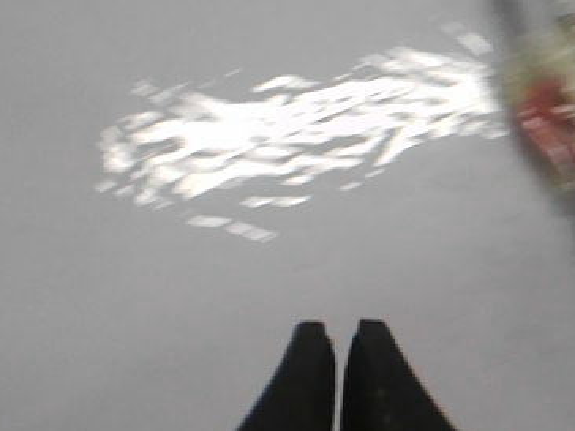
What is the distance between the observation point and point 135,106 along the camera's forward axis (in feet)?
0.721

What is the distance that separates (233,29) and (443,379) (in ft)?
0.386

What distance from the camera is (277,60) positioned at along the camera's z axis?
231mm

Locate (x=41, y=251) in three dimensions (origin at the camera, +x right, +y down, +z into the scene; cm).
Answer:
(-6.1, 0.9, 20.3)

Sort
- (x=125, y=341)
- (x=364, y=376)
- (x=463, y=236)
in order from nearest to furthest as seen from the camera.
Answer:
(x=364, y=376) → (x=125, y=341) → (x=463, y=236)

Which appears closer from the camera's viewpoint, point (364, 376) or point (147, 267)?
point (364, 376)

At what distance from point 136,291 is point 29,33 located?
81 millimetres

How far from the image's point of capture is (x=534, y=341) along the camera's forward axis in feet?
0.694

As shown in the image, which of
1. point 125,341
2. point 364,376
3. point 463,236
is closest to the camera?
point 364,376

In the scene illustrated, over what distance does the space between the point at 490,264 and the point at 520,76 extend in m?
0.063

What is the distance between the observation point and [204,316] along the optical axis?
202mm

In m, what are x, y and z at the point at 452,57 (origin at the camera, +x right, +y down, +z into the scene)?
(0.052, -0.050, 0.240)

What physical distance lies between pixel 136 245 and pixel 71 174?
0.086 feet

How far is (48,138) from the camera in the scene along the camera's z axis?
213 mm

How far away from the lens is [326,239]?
0.214 meters

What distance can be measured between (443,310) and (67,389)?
97 millimetres

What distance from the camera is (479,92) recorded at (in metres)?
0.237

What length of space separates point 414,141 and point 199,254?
0.071 meters

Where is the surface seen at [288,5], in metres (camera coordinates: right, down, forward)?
(0.000, -0.065, 0.239)

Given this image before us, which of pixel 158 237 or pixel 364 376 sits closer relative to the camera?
pixel 364 376

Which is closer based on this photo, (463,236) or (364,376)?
(364,376)

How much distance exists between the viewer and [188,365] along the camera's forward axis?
0.198 m

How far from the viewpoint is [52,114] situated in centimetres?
21.6
